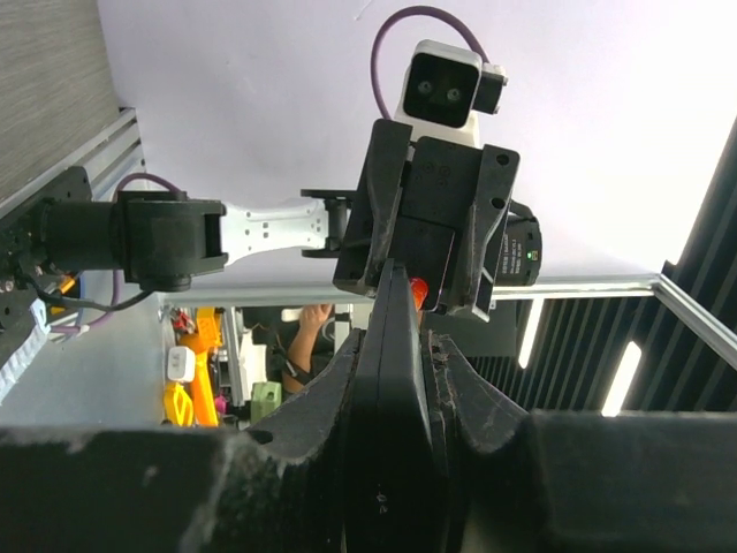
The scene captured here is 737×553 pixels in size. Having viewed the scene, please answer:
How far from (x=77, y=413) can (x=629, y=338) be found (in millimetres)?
3010

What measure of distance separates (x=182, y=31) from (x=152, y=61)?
0.06 meters

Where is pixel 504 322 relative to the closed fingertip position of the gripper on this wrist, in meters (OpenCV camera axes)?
(0.294, 0.082, 0.930)

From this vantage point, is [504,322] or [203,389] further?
[504,322]

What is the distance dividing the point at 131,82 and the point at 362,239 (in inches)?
22.17

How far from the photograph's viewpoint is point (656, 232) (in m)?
0.88

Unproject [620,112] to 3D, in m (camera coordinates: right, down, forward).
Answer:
(0.403, -0.263, 0.759)

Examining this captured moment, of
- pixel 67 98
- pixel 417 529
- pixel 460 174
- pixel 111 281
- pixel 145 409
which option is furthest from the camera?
pixel 145 409

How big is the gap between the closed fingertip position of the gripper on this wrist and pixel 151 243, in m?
0.35

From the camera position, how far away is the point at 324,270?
853mm

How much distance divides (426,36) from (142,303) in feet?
1.80

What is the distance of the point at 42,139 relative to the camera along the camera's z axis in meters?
0.47

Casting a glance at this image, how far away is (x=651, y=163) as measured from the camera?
2.652 ft

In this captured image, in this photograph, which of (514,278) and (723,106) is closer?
(514,278)

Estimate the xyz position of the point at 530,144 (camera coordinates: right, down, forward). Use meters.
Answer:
(0.260, -0.211, 0.775)

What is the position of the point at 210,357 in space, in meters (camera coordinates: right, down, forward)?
(-0.291, 0.151, 0.951)

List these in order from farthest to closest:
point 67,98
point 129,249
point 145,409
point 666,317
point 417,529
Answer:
point 666,317 > point 145,409 > point 67,98 > point 129,249 > point 417,529

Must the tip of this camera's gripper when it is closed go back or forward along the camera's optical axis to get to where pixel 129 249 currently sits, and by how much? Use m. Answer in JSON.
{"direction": "forward", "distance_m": 0.297}

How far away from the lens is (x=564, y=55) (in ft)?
2.33

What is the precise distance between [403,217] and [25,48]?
39.1cm

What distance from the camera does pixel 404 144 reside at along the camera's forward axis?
0.28 m

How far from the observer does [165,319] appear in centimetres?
83.6

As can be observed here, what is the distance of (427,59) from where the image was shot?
288 millimetres

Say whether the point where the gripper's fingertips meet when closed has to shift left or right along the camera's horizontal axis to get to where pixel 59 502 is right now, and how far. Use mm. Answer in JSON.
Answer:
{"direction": "left", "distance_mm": 29}

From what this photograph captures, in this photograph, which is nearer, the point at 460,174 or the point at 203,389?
the point at 460,174

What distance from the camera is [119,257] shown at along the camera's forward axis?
46.0 centimetres

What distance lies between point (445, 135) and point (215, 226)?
0.819ft
